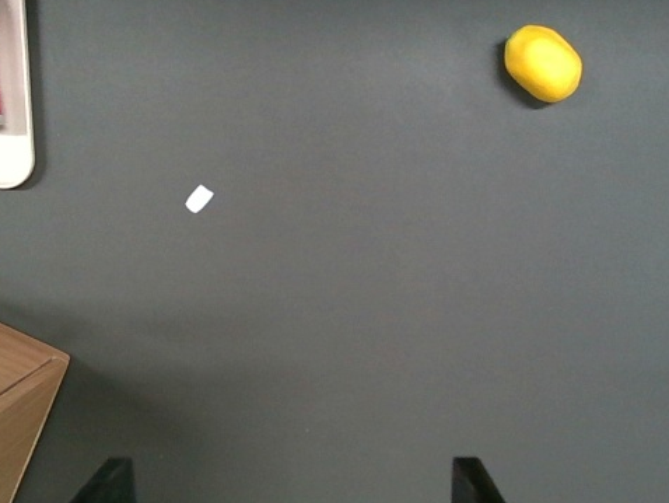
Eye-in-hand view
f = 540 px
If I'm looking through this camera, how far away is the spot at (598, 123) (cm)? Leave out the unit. 57.0
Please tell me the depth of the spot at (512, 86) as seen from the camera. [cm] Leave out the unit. 56.2
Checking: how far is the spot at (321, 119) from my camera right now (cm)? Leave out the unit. 56.5
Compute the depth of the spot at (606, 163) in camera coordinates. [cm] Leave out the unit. 57.7
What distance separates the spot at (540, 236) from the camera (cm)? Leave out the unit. 58.8
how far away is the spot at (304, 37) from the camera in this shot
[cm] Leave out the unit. 55.1
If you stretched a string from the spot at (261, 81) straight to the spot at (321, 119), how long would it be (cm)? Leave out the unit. 7.2
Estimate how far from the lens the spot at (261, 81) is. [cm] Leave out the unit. 55.8
